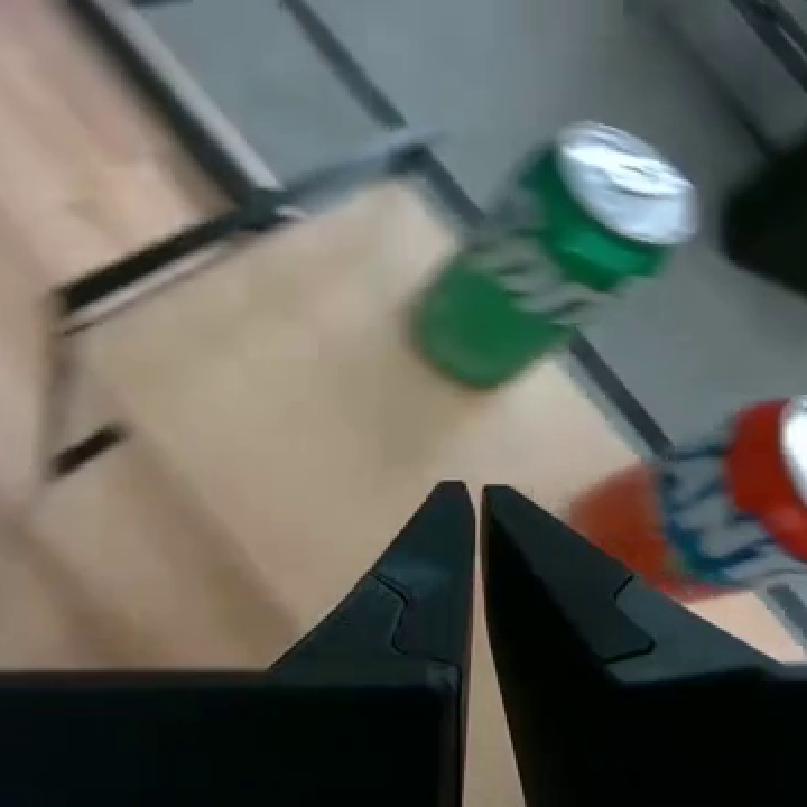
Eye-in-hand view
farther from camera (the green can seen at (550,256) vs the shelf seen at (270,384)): the shelf
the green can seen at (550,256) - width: 5.4 cm
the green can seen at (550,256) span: 12.9 cm
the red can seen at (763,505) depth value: 25.0 cm
